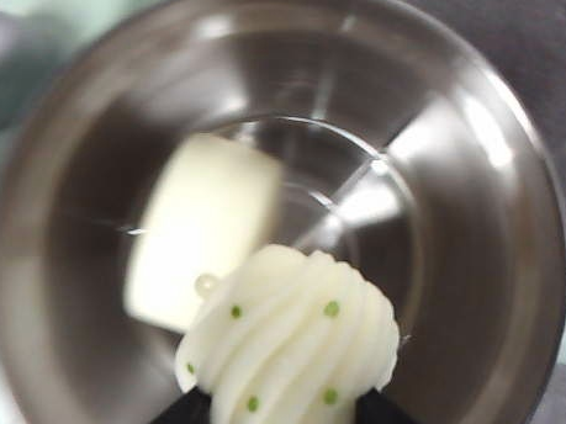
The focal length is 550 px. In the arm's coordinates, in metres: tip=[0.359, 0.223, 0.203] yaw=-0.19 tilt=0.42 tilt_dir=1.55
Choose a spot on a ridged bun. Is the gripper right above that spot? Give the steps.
Ridged bun: pixel (287, 391)
Going straight down, the gripper lands at: (283, 397)
Error right in the image ≈ 0.002 m
Error up in the image ≈ 0.005 m
Image right, in the arm's axes = (cos(yaw), sin(yaw)) = (cos(-0.19), sin(-0.19)) = (0.982, -0.189)
Image up, in the arm's axes = (-sin(yaw), cos(yaw)) = (0.189, 0.982)
Move = error right * image right + error up * image up = 0.002 * (0.982, -0.189) + 0.005 * (0.189, 0.982) = (0.003, 0.005) m
Goal = tip + move = (0.359, 0.223) + (0.003, 0.005) = (0.362, 0.228) m
Length of the move = sqrt(0.003^2 + 0.005^2) = 0.006 m
Lined up (within 0.02 m)? 0.006 < 0.02, so yes
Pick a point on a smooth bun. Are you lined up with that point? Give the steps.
Smooth bun: pixel (201, 229)
Going straight down, the gripper lands at: (283, 397)
Error right in the image ≈ -0.026 m
Error up in the image ≈ 0.041 m
Image right, in the arm's axes = (cos(yaw), sin(yaw)) = (cos(-0.19), sin(-0.19)) = (0.982, -0.189)
Image up, in the arm's axes = (-sin(yaw), cos(yaw)) = (0.189, 0.982)
Move = error right * image right + error up * image up = -0.026 * (0.982, -0.189) + 0.041 * (0.189, 0.982) = (-0.018, 0.045) m
Goal = tip + move = (0.359, 0.223) + (-0.018, 0.045) = (0.341, 0.268) m
Length of the move = sqrt((-0.018)^2 + 0.045^2) = 0.048 m
Lined up (within 0.02 m)? 0.048 >= 0.02, so no
